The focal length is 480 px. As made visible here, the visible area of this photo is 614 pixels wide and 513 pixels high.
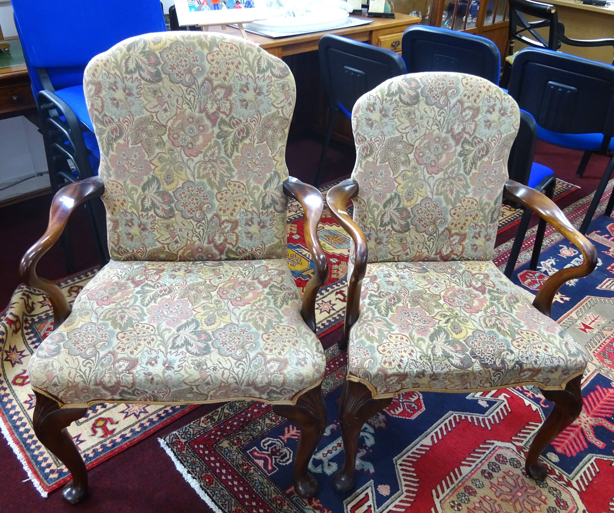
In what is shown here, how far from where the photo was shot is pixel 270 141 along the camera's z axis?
4.05 feet

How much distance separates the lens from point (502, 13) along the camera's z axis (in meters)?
3.69

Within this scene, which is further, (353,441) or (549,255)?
(549,255)

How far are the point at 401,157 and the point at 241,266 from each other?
51 centimetres

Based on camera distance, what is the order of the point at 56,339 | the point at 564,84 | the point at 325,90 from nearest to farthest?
1. the point at 56,339
2. the point at 564,84
3. the point at 325,90

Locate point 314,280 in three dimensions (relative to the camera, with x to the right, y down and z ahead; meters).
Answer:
(0.02, 0.05, 1.07)

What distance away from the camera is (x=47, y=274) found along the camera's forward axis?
1.86m

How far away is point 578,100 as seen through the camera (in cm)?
187

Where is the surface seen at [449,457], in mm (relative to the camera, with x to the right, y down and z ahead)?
(392, 551, 1312)

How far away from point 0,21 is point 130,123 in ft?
3.98

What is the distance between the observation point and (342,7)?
2.46 meters

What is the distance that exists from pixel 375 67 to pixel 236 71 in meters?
0.84

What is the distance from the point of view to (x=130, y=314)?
1.07m

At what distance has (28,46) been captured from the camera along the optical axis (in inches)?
59.7

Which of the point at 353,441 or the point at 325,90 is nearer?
the point at 353,441

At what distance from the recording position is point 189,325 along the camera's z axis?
41.8 inches

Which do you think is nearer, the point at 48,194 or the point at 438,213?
the point at 438,213

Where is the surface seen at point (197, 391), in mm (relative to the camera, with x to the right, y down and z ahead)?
(-225, 277, 982)

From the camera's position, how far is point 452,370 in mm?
1038

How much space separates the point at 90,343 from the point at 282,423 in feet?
2.02

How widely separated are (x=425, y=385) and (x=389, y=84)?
0.75 meters

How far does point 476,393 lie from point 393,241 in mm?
578

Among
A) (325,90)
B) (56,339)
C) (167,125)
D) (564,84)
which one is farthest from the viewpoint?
(325,90)
